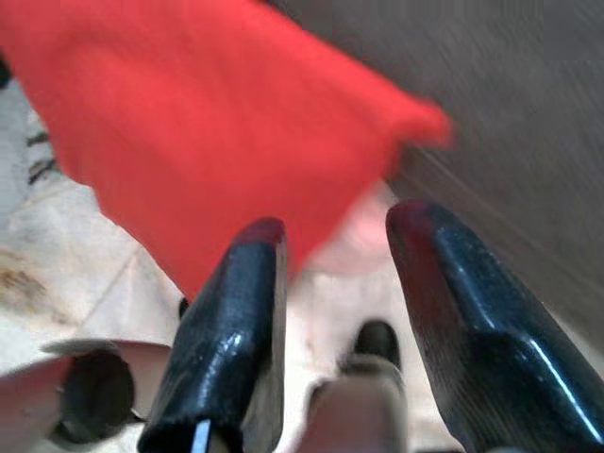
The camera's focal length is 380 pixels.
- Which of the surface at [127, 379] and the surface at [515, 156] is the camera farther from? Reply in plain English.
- Between the surface at [127, 379] and the surface at [515, 156], the one lying at greater depth is the surface at [127, 379].
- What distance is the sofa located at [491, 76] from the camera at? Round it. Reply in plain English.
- The range from the camera to the sofa located at [491, 76] is 0.19 m.
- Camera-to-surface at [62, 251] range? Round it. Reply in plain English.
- The estimated depth of the surface at [62, 251] from the camera is 0.77 m.
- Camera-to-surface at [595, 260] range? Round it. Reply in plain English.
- The surface at [595, 260] has a depth from the camera of 0.21 m.
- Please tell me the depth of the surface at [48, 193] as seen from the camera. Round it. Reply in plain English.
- In this image, the depth of the surface at [48, 193] is roughly 0.78 m.
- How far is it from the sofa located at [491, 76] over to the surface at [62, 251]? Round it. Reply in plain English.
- The real-world distance between the sofa located at [491, 76] and the surface at [62, 251] is approximately 0.83 m.
